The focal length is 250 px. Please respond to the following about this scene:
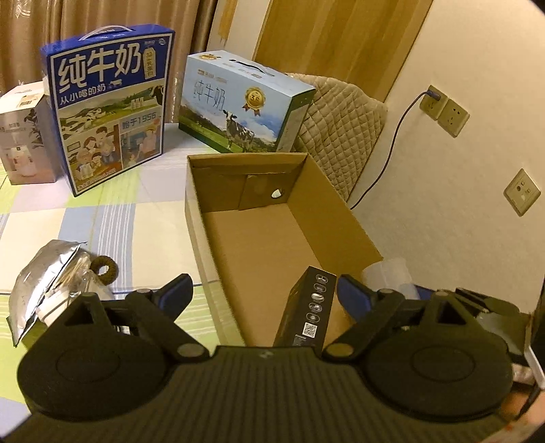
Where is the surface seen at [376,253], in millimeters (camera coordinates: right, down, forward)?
(153, 51, 326)

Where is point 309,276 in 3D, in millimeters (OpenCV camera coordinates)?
(59, 80, 332)

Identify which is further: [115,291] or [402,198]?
[402,198]

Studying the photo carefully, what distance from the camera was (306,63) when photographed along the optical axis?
1.988ft

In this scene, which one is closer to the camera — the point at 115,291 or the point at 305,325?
the point at 305,325

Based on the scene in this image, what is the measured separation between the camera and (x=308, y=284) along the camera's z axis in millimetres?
322

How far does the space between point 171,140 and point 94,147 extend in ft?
0.756

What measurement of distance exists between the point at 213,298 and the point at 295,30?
0.632 metres

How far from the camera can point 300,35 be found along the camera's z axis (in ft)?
1.759

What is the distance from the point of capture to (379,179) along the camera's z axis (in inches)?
34.15

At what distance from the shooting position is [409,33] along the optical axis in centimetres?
56.9

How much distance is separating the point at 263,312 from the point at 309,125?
21.50 inches

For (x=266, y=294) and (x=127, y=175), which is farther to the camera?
(x=127, y=175)

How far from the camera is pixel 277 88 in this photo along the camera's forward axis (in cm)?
43.8

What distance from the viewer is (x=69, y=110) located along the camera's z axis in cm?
28.3

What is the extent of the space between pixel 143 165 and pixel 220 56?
31.1cm

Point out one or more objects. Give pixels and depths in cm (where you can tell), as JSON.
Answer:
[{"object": "open cardboard box", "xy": [344, 218], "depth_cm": 37.9}, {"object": "brown ring", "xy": [106, 269]}, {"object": "foil bag", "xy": [44, 283]}, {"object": "small white box", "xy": [24, 133]}, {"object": "cup", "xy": [388, 273], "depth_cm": 22.0}, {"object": "black shaver box", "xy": [307, 310], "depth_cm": 29.3}]

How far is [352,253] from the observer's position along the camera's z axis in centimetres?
37.0
